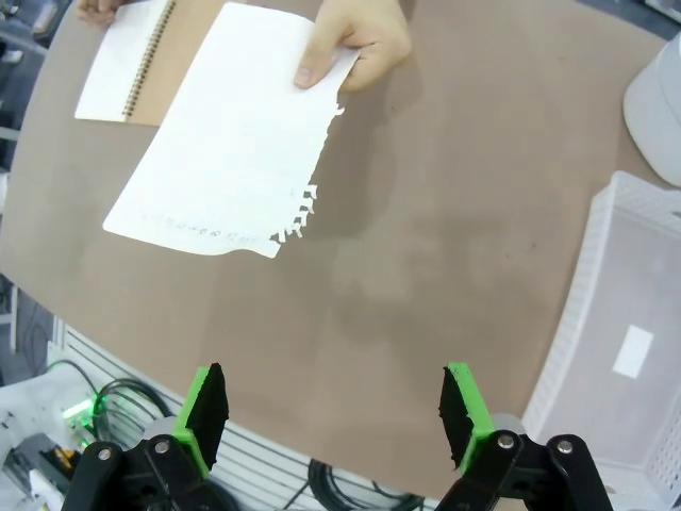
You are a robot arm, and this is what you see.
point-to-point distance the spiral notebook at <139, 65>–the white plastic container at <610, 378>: 71.4 cm.
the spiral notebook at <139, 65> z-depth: 45.4 cm.
